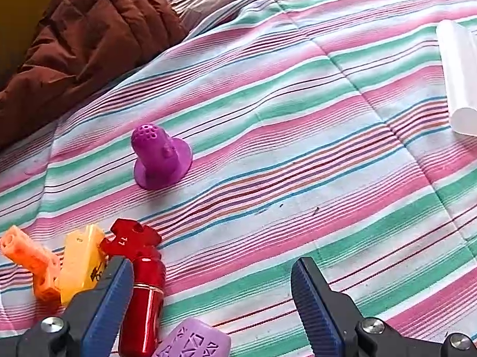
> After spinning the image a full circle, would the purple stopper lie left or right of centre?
Left.
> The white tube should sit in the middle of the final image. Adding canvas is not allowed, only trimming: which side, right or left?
Left.
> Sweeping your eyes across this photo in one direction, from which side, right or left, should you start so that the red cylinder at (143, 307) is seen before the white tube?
Left.
